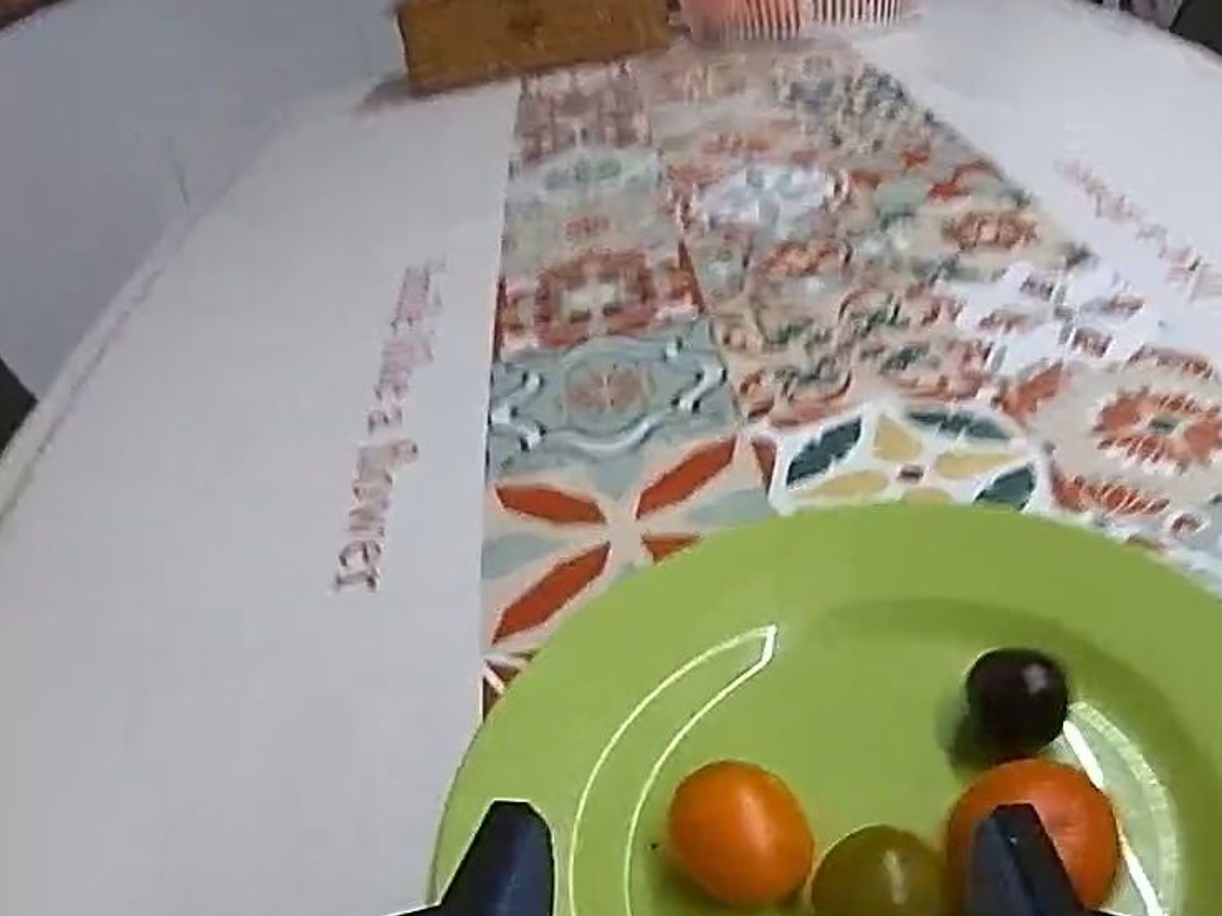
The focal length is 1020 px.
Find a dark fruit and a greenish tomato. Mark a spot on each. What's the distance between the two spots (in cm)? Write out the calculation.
Dark fruit: at (1017, 698), depth: about 23.5 cm
Greenish tomato: at (882, 888), depth: about 20.1 cm
Gap in the image plane: about 5.0 cm
Depth gap = 23.5 - 20.1 = 3.4 cm
Distance = sqrt(gap in the image plane^2 + depth gap^2) = sqrt(5.0^2 + 3.4^2) = 6.0 cm
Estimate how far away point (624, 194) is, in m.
0.567
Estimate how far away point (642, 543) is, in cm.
32.9
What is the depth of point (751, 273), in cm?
46.8
